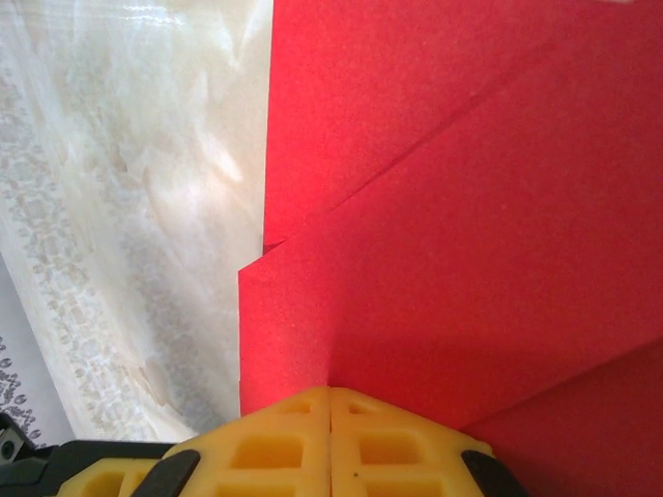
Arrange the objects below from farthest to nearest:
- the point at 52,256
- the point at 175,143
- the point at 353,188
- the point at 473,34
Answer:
the point at 52,256
the point at 175,143
the point at 353,188
the point at 473,34

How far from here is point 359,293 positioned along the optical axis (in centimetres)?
7.8

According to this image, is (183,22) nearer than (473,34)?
No

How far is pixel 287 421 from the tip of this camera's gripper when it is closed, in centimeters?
2.3

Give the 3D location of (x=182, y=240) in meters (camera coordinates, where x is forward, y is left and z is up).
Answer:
(0.126, 0.046, 0.004)

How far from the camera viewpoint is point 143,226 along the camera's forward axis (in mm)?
146

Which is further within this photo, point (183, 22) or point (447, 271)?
point (183, 22)

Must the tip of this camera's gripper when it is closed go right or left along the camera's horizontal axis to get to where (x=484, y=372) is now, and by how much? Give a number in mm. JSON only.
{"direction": "right", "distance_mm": 24}

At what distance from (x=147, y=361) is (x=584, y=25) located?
0.21 meters

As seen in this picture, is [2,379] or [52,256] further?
[2,379]

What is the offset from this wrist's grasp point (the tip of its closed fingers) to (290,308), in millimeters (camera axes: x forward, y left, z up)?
(1, 10, 23)

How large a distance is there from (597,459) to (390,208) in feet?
0.15

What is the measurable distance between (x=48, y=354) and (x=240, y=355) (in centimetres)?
53.4

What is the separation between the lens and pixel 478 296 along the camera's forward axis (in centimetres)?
6.1

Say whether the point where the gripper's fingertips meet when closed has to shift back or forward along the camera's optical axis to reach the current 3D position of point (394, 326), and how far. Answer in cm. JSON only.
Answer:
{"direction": "back", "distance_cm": 1.9}

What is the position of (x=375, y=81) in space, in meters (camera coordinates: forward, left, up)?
(0.062, -0.007, 0.026)

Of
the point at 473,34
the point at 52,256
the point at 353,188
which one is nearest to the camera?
the point at 473,34

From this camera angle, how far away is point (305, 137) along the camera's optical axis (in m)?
0.08

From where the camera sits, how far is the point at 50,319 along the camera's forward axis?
400 millimetres

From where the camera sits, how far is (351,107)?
0.07m

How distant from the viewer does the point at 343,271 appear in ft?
0.26

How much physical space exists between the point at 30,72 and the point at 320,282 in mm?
194

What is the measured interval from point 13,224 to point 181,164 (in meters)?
0.37

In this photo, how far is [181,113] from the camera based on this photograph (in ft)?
0.34

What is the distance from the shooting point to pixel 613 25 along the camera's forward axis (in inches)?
1.61

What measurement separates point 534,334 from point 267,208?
0.06 m

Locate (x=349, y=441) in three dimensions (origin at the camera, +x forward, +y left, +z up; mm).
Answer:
(66, -3, -31)
